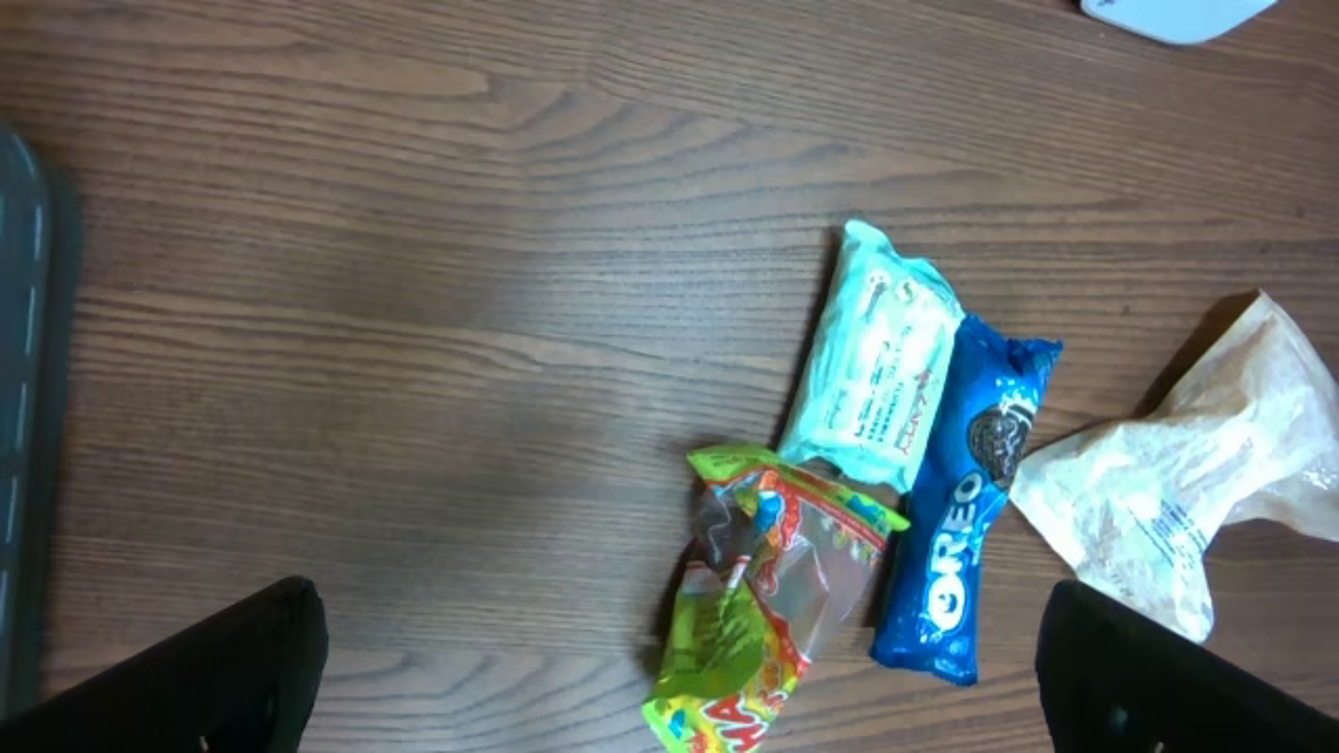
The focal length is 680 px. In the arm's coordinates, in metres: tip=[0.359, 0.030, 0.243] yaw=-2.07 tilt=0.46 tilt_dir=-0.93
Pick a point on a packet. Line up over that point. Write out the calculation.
Packet: at (1001, 367)
Going straight down, the gripper lands at: (567, 424)
Gap right in the picture ≈ 0.215 m
Gap up in the picture ≈ 0.030 m
Picture right, in the arm's axes = (cos(yaw), sin(yaw)) = (cos(-2.07), sin(-2.07)) = (-0.479, -0.878)
Picture up, in the arm's axes = (-sin(yaw), cos(yaw)) = (0.878, -0.479)
Move = gap right × picture right + gap up × picture up = 0.215 × (-0.479, -0.878) + 0.030 × (0.878, -0.479) = (-0.077, -0.203) m
Target = tip + move = (0.359, 0.030) + (-0.077, -0.203) = (0.282, -0.173) m
Length of the move = √((-0.077)² + (-0.203)²) = 0.217 m
Already lined up (within 0.02 m)? 0.217 ≥ 0.02, so no
